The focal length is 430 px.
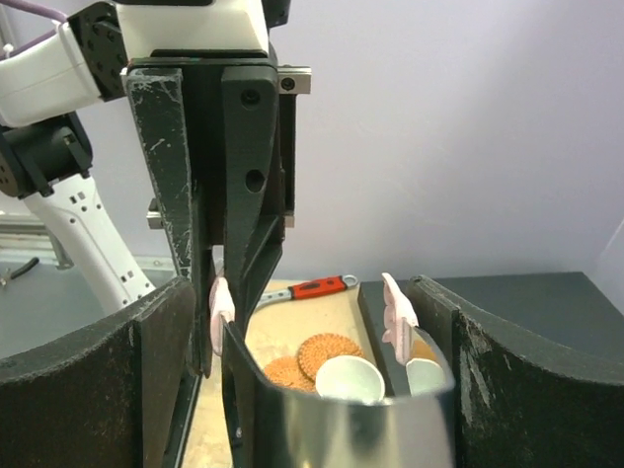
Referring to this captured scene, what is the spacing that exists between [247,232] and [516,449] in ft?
0.42

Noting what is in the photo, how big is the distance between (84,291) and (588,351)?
2.773 feet

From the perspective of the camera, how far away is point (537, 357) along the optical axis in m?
0.08

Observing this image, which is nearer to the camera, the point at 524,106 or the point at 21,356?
the point at 21,356

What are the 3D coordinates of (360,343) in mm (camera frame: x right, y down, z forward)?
(80, 181, 709)

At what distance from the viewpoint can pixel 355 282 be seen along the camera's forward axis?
814 mm

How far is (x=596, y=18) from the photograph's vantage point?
59.0 cm

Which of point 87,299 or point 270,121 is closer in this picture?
point 270,121

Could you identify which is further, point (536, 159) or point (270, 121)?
point (536, 159)

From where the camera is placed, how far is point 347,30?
23.60 inches

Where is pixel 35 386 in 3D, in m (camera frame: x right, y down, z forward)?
(-0.040, 0.022, 0.061)

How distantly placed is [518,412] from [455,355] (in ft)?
0.10

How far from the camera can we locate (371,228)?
79.4 cm

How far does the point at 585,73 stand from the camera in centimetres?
63.3

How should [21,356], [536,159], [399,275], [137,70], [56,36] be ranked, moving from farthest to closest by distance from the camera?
[399,275] → [536,159] → [56,36] → [137,70] → [21,356]

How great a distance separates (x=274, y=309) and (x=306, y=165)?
0.26 meters

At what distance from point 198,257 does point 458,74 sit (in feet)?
1.90

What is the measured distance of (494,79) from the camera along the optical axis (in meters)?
0.64

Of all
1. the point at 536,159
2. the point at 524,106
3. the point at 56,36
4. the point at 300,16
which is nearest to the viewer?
the point at 56,36

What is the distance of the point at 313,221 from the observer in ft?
2.58

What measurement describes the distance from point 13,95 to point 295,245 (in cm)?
52.2

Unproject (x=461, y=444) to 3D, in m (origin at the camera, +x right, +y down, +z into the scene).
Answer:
(0.035, 0.049, 0.099)

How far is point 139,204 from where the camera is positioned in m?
0.80
